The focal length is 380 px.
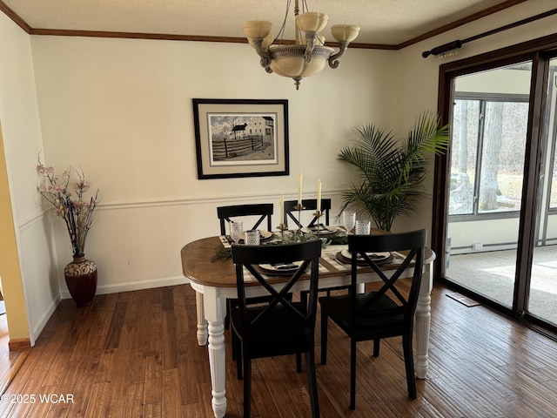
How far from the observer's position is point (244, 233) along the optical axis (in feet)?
8.49

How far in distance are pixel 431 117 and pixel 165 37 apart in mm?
2748

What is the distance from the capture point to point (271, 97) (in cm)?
404

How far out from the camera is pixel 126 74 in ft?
11.8

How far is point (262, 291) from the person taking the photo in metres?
2.00

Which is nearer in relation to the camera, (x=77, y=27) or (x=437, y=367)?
(x=437, y=367)

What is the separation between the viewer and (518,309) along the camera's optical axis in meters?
3.10

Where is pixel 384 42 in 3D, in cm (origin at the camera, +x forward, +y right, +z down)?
(417, 116, -183)

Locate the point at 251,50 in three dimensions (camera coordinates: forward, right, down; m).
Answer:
(3.91, -0.27, -1.64)

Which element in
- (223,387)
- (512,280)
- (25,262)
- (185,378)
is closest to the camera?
(223,387)

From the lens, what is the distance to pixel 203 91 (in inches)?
151

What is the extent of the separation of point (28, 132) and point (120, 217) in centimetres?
108

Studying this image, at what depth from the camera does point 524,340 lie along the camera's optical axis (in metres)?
2.78

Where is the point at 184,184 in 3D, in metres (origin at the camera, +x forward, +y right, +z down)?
(3.92, -0.97, -0.26)

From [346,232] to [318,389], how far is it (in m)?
1.08

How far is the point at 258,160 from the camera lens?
4082 millimetres

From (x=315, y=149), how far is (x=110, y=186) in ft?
7.13

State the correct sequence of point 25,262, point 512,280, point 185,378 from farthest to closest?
point 512,280 > point 25,262 > point 185,378

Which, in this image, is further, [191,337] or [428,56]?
[428,56]

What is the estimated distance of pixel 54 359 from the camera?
8.73ft

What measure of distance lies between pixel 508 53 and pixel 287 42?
204cm

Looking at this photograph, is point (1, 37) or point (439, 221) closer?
point (1, 37)

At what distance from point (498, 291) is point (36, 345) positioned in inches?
154
